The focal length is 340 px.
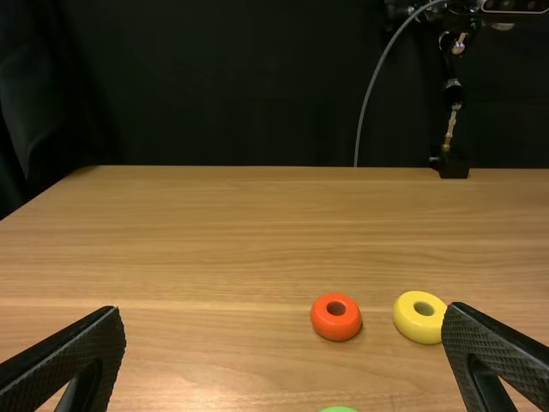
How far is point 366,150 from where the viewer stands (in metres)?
0.688

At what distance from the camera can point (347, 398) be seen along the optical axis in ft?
0.778

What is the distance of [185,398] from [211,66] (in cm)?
54.9

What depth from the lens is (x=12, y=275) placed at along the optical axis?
0.358 m

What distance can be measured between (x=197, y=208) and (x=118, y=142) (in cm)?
31.3

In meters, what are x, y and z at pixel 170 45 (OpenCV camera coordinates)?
(-0.193, -0.286, 0.601)

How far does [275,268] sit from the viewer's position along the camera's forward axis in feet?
1.206

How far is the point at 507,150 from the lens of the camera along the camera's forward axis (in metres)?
0.707

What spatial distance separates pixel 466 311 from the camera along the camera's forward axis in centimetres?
7.4

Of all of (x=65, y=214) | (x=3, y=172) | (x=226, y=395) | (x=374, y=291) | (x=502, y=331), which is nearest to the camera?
(x=502, y=331)

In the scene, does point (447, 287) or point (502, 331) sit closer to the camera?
point (502, 331)

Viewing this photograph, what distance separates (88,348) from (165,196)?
477 millimetres

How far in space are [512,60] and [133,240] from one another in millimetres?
735

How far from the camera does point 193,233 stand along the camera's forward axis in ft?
1.414

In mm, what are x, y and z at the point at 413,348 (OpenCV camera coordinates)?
(112, 118, 274)

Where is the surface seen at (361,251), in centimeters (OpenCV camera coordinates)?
(9.8, 5.6, 39.2)

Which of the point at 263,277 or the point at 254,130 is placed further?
the point at 254,130

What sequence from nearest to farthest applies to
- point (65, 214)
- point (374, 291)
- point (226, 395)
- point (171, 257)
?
point (226, 395) < point (374, 291) < point (171, 257) < point (65, 214)

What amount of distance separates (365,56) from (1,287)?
2.067 ft

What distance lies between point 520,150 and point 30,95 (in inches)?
36.27

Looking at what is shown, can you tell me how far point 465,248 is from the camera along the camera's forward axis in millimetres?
395

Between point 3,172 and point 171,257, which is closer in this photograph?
point 171,257

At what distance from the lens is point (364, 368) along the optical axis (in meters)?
0.258
